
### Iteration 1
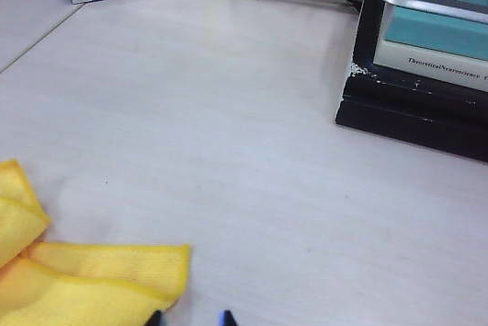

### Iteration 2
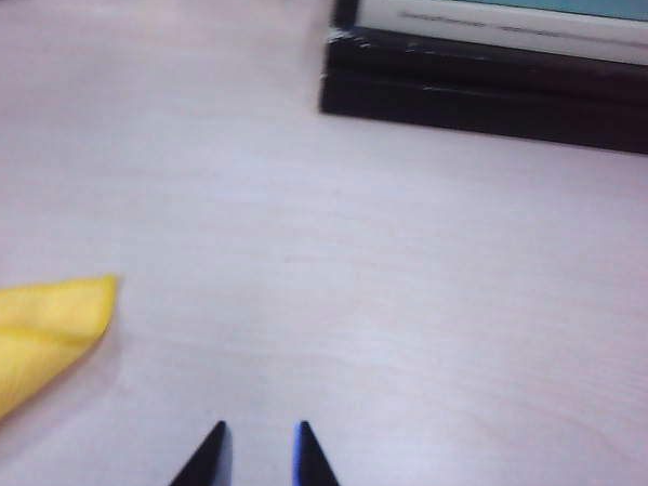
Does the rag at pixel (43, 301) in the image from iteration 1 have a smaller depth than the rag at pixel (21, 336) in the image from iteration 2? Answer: No
